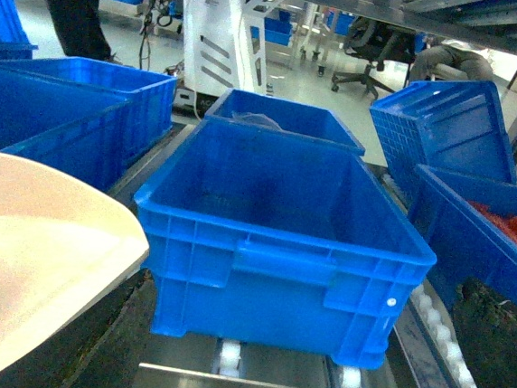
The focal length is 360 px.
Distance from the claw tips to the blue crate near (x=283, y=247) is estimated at 26 cm.
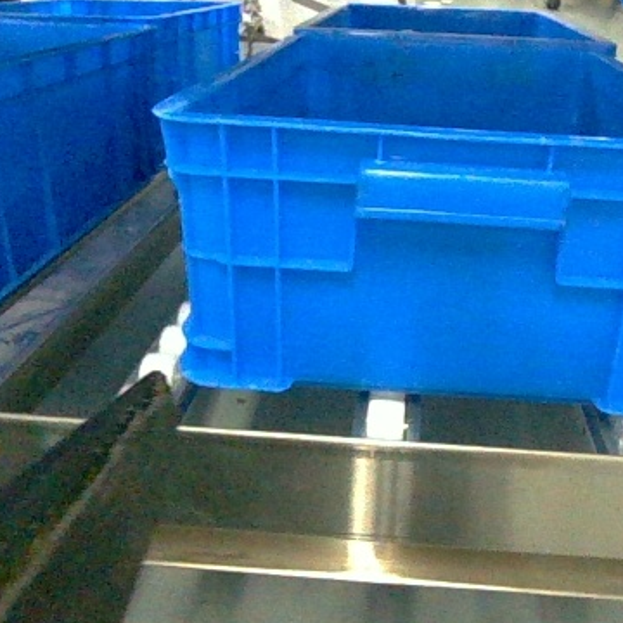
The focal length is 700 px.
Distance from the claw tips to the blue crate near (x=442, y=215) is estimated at 24 cm.
